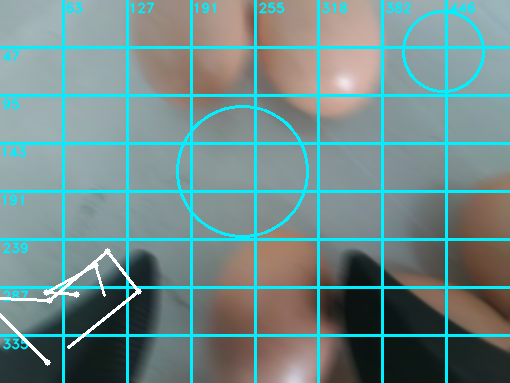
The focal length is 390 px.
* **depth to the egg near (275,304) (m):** 0.108
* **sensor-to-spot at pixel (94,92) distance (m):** 0.167
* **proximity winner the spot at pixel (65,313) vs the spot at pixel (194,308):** spot at pixel (65,313)
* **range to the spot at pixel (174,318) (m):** 0.154
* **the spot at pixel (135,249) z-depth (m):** 0.157
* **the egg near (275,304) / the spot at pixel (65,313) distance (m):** 0.052
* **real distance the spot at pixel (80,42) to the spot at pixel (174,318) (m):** 0.123
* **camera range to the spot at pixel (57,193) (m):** 0.162
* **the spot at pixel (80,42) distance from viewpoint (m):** 0.170
